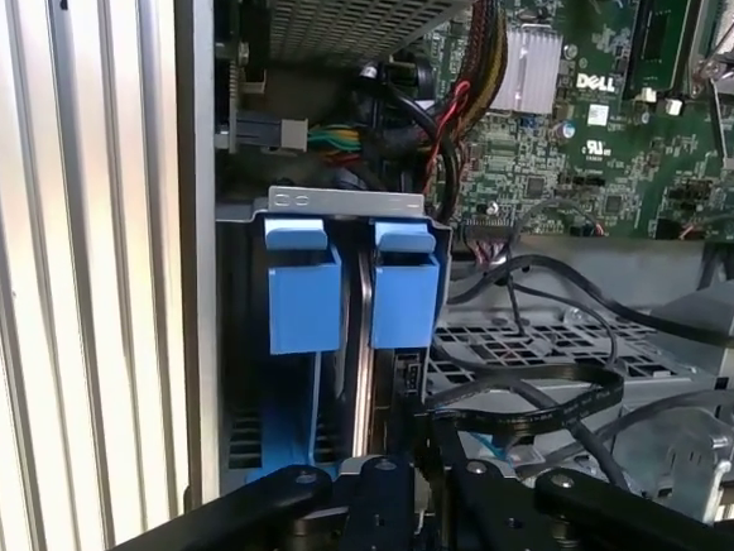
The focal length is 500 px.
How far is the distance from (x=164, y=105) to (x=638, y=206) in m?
0.291

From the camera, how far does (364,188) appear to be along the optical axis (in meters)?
0.250

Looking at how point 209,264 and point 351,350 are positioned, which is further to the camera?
point 351,350

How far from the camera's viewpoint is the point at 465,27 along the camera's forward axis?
0.861ft

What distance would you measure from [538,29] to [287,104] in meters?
0.141

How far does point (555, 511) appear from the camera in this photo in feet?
0.300

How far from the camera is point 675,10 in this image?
0.857ft

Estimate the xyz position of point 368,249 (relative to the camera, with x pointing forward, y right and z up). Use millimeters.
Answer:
(156, 0, 8)

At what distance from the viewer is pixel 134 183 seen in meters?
0.276

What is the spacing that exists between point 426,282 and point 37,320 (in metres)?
0.237

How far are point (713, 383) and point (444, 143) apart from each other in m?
0.200

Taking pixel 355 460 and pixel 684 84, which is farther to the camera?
pixel 684 84

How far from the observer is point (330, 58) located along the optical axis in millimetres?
223

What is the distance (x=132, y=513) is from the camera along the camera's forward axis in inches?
12.44

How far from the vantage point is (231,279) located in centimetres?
28.1

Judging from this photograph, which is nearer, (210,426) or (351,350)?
(210,426)

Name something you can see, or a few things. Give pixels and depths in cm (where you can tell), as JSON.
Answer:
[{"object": "perforated cage", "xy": [517, 344], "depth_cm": 28.4}, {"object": "flat black disk wire", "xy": [543, 403]}]

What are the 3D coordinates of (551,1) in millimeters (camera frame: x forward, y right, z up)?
(268, 100, 148)
